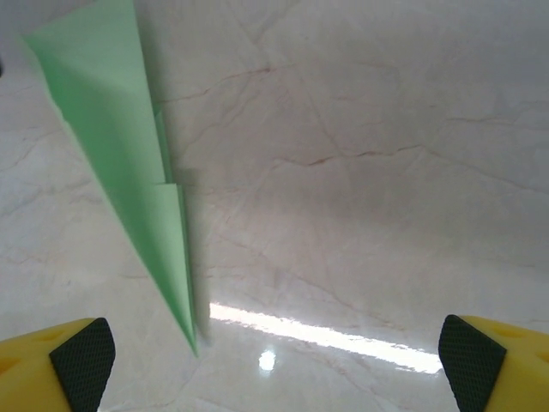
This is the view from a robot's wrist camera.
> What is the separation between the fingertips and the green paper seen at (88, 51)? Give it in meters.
0.204
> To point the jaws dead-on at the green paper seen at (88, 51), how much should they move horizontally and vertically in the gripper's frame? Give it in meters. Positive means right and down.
(-0.113, -0.068)
